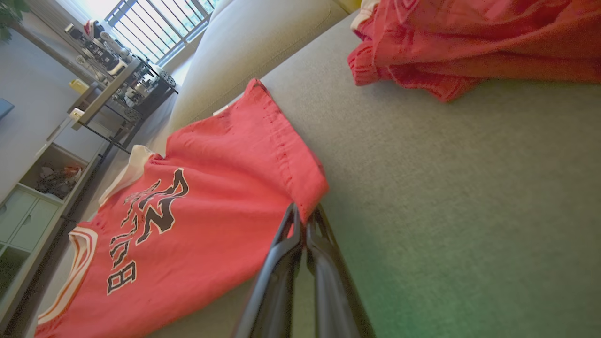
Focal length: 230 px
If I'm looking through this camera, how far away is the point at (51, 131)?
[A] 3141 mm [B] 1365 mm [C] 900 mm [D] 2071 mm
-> [D]
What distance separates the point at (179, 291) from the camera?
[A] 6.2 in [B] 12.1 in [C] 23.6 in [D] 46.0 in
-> [A]
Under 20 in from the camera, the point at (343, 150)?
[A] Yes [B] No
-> [A]
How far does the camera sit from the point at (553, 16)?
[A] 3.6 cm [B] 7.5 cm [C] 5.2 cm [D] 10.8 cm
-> [D]
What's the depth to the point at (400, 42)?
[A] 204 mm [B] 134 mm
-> [B]
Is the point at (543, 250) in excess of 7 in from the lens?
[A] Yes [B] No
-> [B]
